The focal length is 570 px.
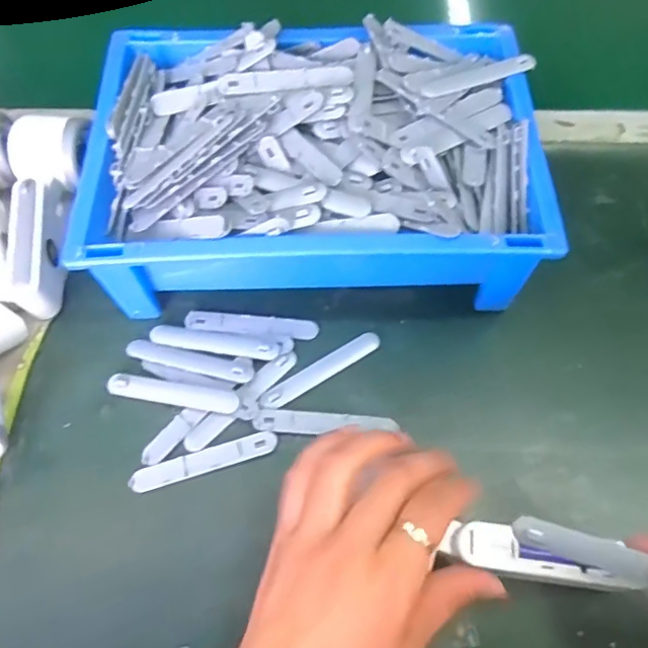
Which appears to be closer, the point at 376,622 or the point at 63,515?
the point at 376,622

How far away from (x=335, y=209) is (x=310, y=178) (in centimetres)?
3.3

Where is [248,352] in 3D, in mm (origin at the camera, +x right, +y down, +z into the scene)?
(-53, 20, 400)

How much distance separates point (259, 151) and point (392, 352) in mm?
169

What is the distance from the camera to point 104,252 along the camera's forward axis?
13.77 inches

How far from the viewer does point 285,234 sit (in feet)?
1.160

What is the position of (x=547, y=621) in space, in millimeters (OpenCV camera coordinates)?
(130, 173, 330)

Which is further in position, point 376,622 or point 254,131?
point 254,131

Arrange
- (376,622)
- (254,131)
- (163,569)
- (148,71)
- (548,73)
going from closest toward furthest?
(376,622), (163,569), (254,131), (148,71), (548,73)

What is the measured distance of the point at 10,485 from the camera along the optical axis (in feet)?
1.201

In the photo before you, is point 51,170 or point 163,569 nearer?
point 163,569

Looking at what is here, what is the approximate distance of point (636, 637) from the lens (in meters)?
0.312

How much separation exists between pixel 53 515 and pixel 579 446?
1.142 feet

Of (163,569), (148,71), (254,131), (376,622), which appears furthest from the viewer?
(148,71)

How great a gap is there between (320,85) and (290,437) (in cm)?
24.7

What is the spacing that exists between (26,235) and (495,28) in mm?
382

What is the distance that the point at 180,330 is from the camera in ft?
1.351

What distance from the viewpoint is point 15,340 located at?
400mm

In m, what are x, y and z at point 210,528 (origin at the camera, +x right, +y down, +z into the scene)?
(-0.070, 0.126, 0.350)

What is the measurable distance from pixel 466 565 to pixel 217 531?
0.150 metres

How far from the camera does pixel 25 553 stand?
1.140ft

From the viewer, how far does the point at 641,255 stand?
0.439 m

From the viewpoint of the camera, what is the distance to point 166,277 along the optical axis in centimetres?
39.8
